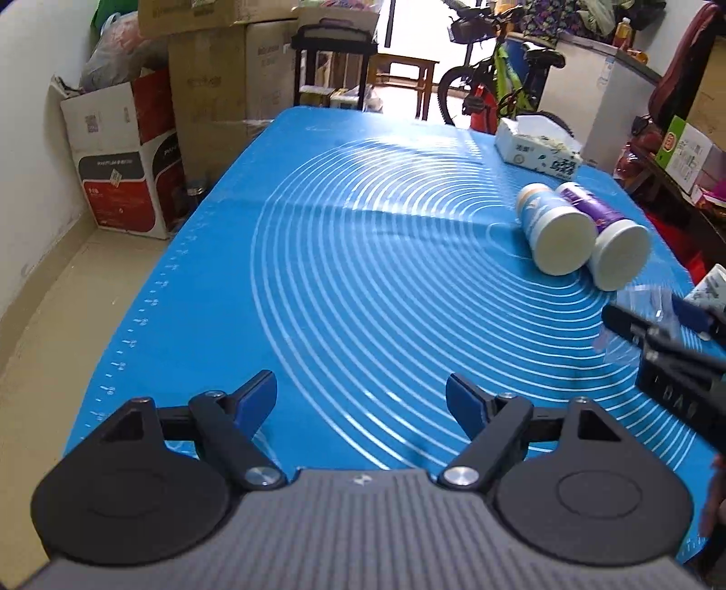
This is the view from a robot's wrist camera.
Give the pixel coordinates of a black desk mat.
No black desk mat visible.

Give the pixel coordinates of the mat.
x=363, y=253

